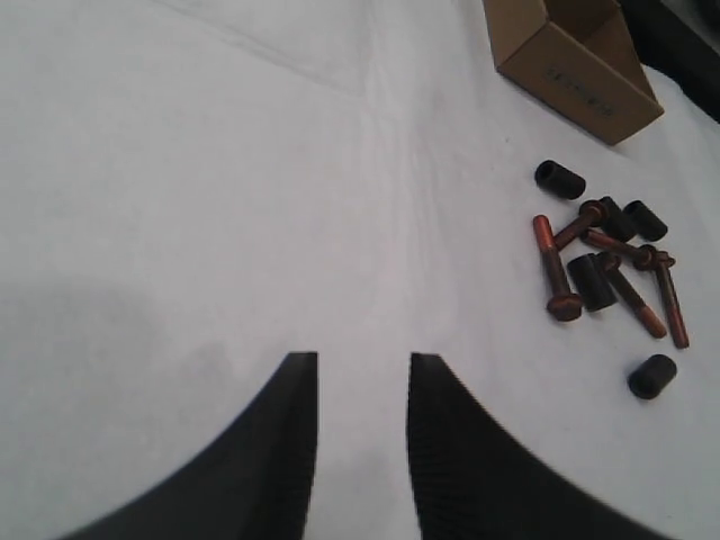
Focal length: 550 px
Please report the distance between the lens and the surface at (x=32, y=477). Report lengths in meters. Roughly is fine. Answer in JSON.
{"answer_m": 0.15}
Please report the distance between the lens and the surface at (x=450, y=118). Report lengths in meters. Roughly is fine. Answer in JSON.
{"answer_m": 0.35}
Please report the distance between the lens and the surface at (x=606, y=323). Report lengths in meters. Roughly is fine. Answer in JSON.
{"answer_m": 0.35}
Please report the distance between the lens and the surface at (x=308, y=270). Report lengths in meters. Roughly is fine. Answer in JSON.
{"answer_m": 0.23}
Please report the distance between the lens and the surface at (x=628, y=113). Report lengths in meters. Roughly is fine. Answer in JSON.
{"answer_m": 0.46}
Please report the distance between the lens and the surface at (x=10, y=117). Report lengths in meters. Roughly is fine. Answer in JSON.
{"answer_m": 0.19}
